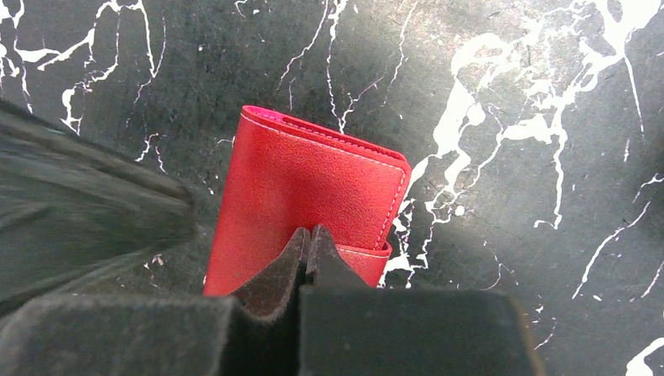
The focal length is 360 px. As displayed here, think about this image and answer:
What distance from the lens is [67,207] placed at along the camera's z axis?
83 mm

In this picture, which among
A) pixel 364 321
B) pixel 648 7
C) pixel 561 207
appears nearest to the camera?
pixel 364 321

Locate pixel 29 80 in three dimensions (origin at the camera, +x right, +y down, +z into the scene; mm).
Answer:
(-145, -51, 173)

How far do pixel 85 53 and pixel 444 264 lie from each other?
0.639ft

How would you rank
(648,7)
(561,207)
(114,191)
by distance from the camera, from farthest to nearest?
(561,207), (648,7), (114,191)

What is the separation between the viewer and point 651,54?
13.7cm

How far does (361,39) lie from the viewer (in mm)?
148

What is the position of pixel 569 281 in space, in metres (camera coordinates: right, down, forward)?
(0.112, 0.044, 0.170)

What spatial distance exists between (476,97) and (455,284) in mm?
89

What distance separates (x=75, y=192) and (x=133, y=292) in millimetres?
148

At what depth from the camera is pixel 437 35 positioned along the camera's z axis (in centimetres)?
14.5

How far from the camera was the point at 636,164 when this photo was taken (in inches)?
5.91

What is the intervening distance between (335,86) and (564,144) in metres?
0.099

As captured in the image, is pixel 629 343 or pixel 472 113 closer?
pixel 472 113

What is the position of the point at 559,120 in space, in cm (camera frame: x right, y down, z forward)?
(9.3, -2.8, 14.9)

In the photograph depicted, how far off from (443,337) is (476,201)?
5.67 inches

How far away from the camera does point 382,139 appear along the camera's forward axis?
0.160 m

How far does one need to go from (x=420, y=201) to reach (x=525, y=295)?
7.1 centimetres

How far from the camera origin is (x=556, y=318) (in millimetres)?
177

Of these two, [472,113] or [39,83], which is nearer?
[472,113]

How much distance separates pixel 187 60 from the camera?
16.0cm

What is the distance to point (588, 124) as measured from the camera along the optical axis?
0.484 feet

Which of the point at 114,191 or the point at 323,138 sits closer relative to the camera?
the point at 114,191
